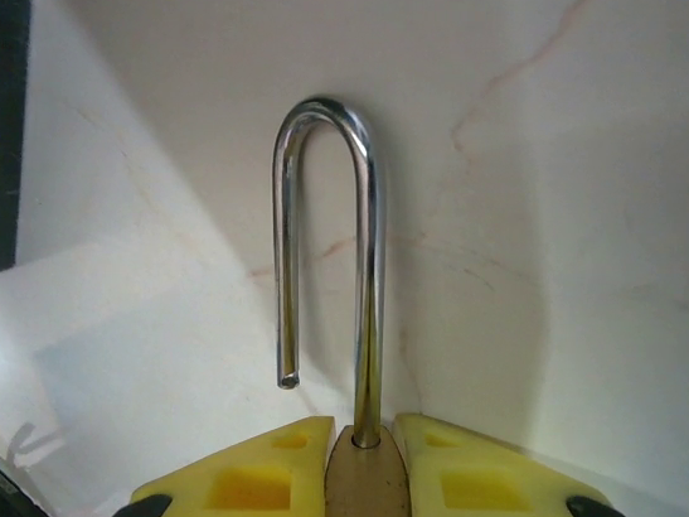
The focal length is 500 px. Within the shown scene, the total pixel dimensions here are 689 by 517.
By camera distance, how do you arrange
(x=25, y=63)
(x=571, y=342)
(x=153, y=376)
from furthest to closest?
(x=153, y=376) → (x=25, y=63) → (x=571, y=342)

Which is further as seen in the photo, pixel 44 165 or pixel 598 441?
pixel 44 165

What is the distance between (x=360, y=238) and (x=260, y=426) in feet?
0.233

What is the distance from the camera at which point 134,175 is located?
117mm

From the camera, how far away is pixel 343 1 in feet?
0.224

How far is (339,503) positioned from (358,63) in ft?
0.204

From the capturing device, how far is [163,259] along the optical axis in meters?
0.123

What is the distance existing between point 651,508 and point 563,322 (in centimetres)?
2.9

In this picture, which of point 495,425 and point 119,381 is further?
point 119,381

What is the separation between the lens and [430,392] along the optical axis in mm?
84

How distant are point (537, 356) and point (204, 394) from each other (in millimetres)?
96

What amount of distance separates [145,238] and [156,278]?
0.035ft

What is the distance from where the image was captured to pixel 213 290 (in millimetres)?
114

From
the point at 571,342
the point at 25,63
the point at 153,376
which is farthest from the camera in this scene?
the point at 153,376

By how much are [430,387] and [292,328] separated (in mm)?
28

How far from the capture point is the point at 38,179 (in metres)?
0.152

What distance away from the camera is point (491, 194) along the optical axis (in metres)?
0.065

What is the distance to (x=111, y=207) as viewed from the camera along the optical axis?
13.0cm

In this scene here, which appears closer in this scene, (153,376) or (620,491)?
(620,491)

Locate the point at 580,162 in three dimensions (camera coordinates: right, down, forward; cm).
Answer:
(2.7, -1.1, 5.7)

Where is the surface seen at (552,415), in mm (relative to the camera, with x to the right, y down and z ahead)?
(30, 23, 70)

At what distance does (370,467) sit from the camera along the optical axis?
0.076 meters

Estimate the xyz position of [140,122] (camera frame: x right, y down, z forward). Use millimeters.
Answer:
(-44, -29, 108)
